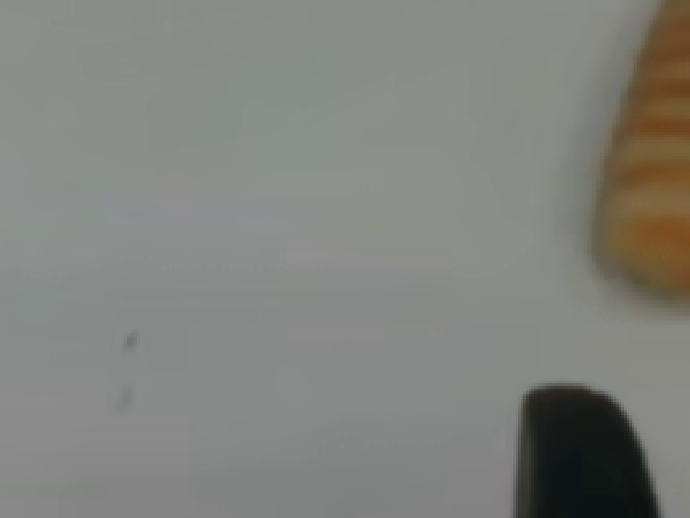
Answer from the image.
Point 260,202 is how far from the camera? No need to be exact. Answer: ~0.58 m.
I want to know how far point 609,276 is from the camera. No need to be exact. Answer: ~0.56 m.
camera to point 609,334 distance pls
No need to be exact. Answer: ~0.54 m.
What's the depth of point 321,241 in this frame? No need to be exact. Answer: ~0.57 m.
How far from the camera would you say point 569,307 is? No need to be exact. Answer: ~0.55 m.
